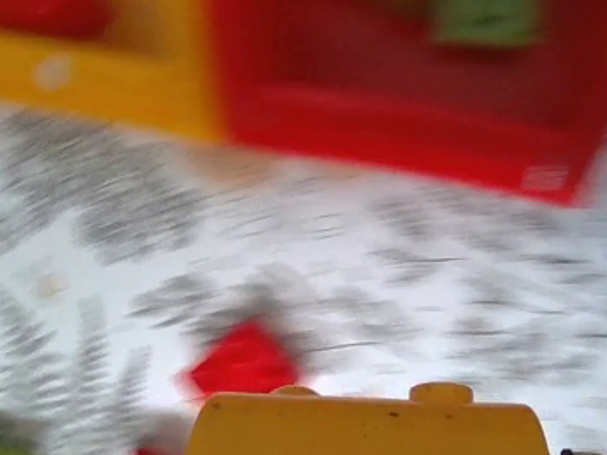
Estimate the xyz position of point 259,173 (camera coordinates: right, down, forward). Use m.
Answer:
(-0.016, -0.020, 0.254)

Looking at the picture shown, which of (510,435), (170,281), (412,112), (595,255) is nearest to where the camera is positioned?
(510,435)

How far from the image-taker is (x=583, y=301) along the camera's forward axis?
0.233m

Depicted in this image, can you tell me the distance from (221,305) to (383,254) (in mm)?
64

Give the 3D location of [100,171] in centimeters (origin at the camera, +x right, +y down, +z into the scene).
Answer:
(-7.7, -2.1, 26.4)

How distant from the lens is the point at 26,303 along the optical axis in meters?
0.269

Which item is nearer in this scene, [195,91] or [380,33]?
[195,91]

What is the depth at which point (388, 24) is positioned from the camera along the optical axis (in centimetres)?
24.3

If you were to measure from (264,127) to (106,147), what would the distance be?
79mm

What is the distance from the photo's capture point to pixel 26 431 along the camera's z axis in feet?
0.883

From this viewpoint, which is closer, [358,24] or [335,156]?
[335,156]

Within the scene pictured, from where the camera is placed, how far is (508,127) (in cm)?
19.5

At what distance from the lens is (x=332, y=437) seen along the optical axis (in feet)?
0.252

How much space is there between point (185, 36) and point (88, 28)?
7.1 cm

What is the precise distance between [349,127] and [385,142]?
0.012m

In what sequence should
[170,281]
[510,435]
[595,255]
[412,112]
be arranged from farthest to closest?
[170,281]
[595,255]
[412,112]
[510,435]

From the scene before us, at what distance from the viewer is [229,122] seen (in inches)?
8.54

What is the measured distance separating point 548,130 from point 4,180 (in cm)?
20.4

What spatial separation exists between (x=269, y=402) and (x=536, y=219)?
0.178 metres

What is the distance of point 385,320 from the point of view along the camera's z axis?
0.245 meters

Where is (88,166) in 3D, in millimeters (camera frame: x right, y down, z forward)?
(-82, -23, 265)

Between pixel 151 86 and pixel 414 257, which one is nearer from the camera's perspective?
pixel 151 86

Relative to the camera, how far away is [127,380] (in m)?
0.262
